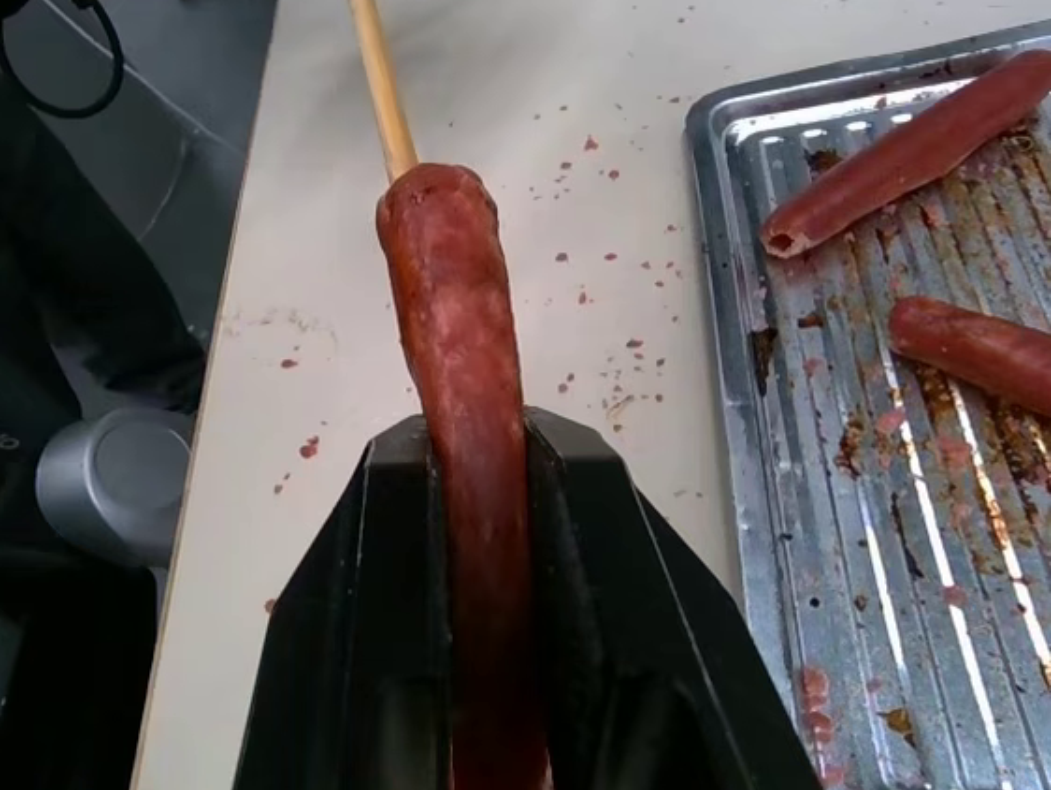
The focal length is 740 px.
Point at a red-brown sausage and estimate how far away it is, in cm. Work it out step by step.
Position in the image: (924, 148)
Edge pixels: (895, 130), (927, 183)
Span in pixels = √((927 - 895)² + (183 - 130)²) = 62 px
Physical span ≈ 1.7 cm
Depth = focal length · physical span / span in pixels = 740 · 1.7 / 62 = 20.3 cm
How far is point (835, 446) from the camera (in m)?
0.183
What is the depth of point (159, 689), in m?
0.198
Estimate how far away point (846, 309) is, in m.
0.201
